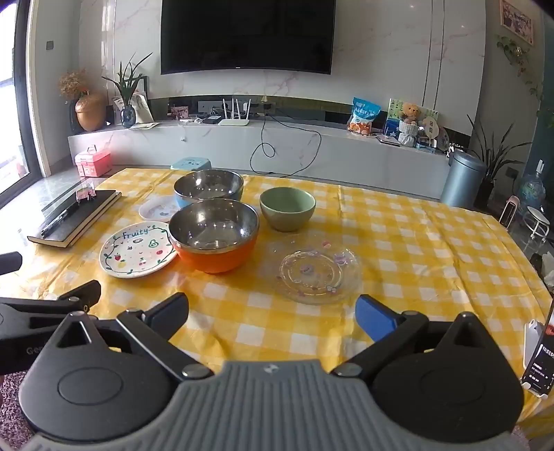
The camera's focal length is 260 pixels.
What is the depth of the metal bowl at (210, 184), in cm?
47.2
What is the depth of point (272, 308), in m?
0.322
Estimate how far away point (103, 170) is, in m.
1.670
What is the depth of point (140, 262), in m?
0.365
